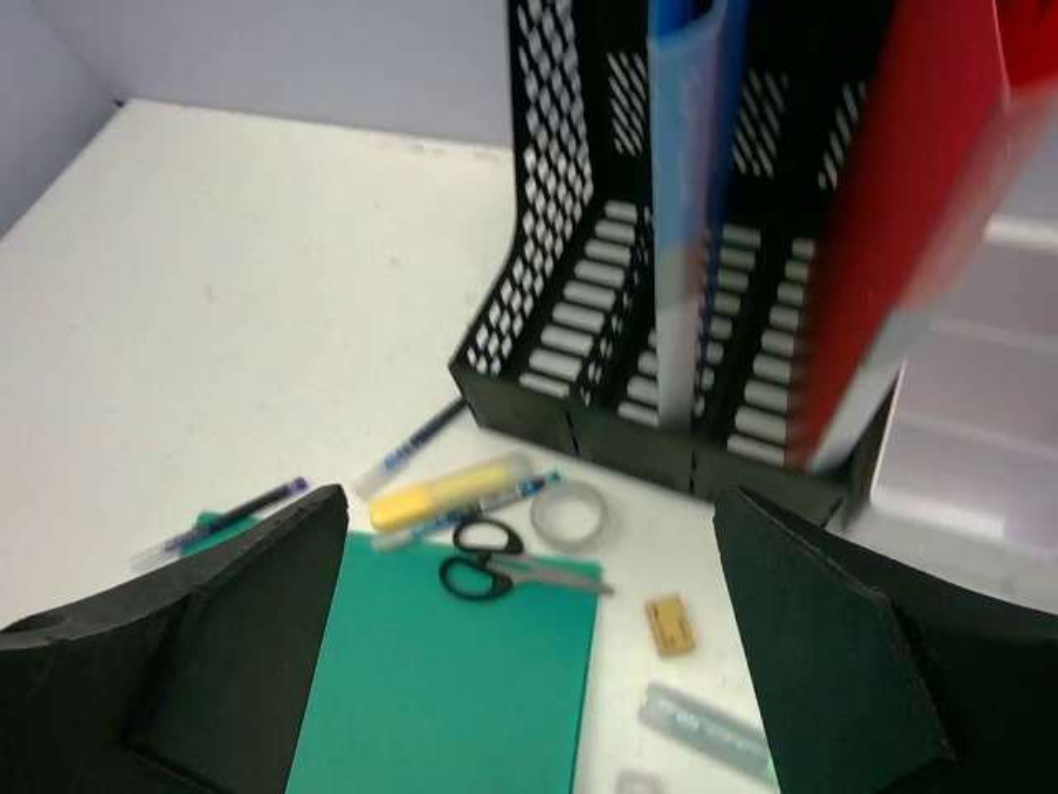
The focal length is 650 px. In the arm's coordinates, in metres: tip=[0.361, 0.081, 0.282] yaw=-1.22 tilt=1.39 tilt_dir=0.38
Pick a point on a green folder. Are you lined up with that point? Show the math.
Green folder: at (447, 695)
Spot straight below the gripper: (612, 685)
Offset right in the picture ≈ -0.101 m
Offset up in the picture ≈ -0.003 m
Picture right, in the arm's axes = (cos(yaw), sin(yaw)) = (cos(-1.22), sin(-1.22)) = (0.344, -0.939)
Picture up, in the arm's axes = (-sin(yaw), cos(yaw)) = (0.939, 0.344)
Move = offset right * picture right + offset up * picture up = -0.101 * (0.344, -0.939) + (-0.003) * (0.939, 0.344) = (-0.038, 0.094) m
Target = tip + move = (0.361, 0.081) + (-0.038, 0.094) = (0.323, 0.175) m
Distance to move = sqrt((-0.038)^2 + 0.094^2) = 0.101 m
Lined up (within 0.02 m)? 0.101 >= 0.02, so no
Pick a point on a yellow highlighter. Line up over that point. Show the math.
Yellow highlighter: at (438, 493)
Spot straight below the gripper: (612, 685)
Offset right in the picture ≈ -0.112 m
Offset up in the picture ≈ 0.127 m
Picture right, in the arm's axes = (cos(yaw), sin(yaw)) = (cos(-1.22), sin(-1.22)) = (0.344, -0.939)
Picture up, in the arm's axes = (-sin(yaw), cos(yaw)) = (0.939, 0.344)
Move = offset right * picture right + offset up * picture up = -0.112 * (0.344, -0.939) + 0.127 * (0.939, 0.344) = (0.081, 0.149) m
Target = tip + move = (0.361, 0.081) + (0.081, 0.149) = (0.442, 0.230) m
Distance to move = sqrt(0.081^2 + 0.149^2) = 0.170 m
Lined up already (within 0.02 m)? 0.170 >= 0.02, so no
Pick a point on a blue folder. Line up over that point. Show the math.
Blue folder: at (686, 215)
Spot straight below the gripper: (612, 685)
Offset right in the picture ≈ 0.053 m
Offset up in the picture ≈ 0.125 m
Picture right, in the arm's axes = (cos(yaw), sin(yaw)) = (cos(-1.22), sin(-1.22)) = (0.344, -0.939)
Picture up, in the arm's axes = (-sin(yaw), cos(yaw)) = (0.939, 0.344)
Move = offset right * picture right + offset up * picture up = 0.053 * (0.344, -0.939) + 0.125 * (0.939, 0.344) = (0.136, -0.007) m
Target = tip + move = (0.361, 0.081) + (0.136, -0.007) = (0.497, 0.074) m
Distance to move = sqrt(0.136^2 + (-0.007)^2) = 0.136 m
Lined up already (within 0.02 m)? 0.136 >= 0.02, so no
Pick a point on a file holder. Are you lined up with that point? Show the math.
File holder: at (562, 331)
Spot straight below the gripper: (612, 685)
Offset right in the picture ≈ -0.021 m
Offset up in the picture ≈ 0.261 m
Picture right, in the arm's axes = (cos(yaw), sin(yaw)) = (cos(-1.22), sin(-1.22)) = (0.344, -0.939)
Picture up, in the arm's axes = (-sin(yaw), cos(yaw)) = (0.939, 0.344)
Move = offset right * picture right + offset up * picture up = -0.021 * (0.344, -0.939) + 0.261 * (0.939, 0.344) = (0.238, 0.110) m
Target = tip + move = (0.361, 0.081) + (0.238, 0.110) = (0.599, 0.191) m
Distance to move = sqrt(0.238^2 + 0.110^2) = 0.262 m
Lined up (within 0.02 m)? 0.262 >= 0.02, so no
